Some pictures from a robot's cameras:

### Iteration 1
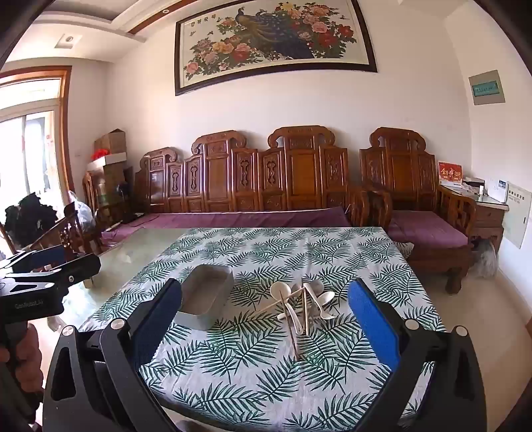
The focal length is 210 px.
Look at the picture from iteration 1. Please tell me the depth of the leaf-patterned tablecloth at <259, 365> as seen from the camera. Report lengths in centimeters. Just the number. 32.2
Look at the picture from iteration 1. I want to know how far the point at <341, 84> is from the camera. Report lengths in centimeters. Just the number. 124.3

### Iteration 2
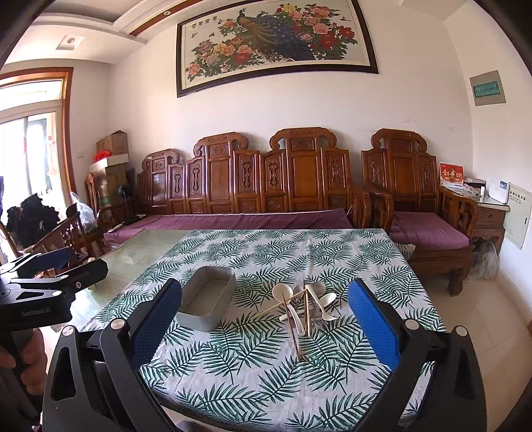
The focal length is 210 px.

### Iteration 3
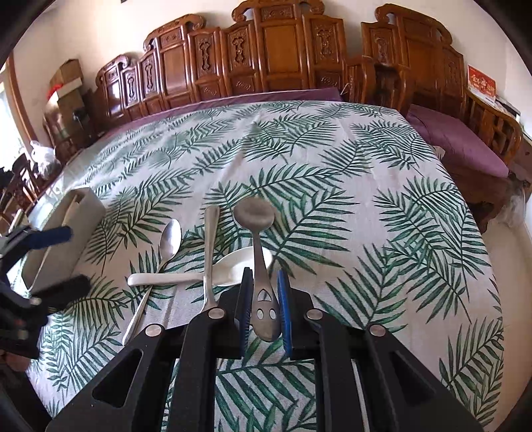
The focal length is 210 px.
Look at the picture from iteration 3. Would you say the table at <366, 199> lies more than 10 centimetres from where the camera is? Yes
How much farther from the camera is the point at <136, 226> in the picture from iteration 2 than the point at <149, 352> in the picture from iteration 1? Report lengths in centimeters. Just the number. 147.1

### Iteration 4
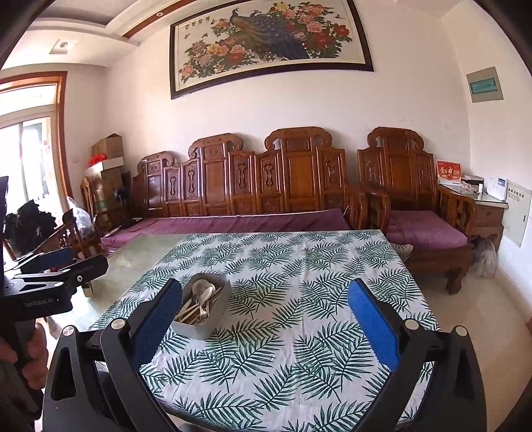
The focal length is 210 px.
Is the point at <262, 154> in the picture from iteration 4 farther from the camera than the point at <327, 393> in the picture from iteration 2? Yes
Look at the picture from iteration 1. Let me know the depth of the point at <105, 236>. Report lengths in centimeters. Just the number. 141.2
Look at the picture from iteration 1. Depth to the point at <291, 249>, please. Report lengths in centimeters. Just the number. 74.3
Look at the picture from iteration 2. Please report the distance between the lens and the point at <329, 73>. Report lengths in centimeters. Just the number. 123.3
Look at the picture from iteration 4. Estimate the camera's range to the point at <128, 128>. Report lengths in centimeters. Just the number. 172.7
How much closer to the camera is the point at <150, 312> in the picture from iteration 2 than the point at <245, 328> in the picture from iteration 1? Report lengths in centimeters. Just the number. 33.8
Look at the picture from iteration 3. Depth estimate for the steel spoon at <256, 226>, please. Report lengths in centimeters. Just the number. 16.4
